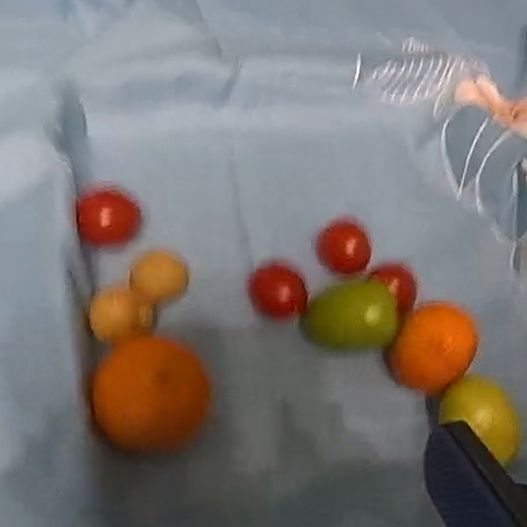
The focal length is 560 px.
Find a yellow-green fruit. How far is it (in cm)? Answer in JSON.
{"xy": [484, 415], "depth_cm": 19.8}
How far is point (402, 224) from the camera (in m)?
0.30
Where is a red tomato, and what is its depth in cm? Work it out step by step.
Location: (108, 218)
Endpoints: (108, 187), (108, 248)
Size in pixels = 248 - 187 = 61 px
Real size ≈ 2.9 cm
Distance from the camera = focal length · real size / size in pixels = 560 · 2.9 / 61 = 26.6 cm
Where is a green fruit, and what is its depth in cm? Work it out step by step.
Location: (350, 313)
Endpoints: (302, 314), (398, 314)
Size in pixels = 398 - 302 = 96 px
Real size ≈ 4.2 cm
Distance from the camera = focal length · real size / size in pixels = 560 · 4.2 / 96 = 24.5 cm
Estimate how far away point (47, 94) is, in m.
0.29
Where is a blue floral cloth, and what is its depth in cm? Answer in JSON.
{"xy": [199, 57], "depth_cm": 32.7}
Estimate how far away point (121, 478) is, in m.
0.20
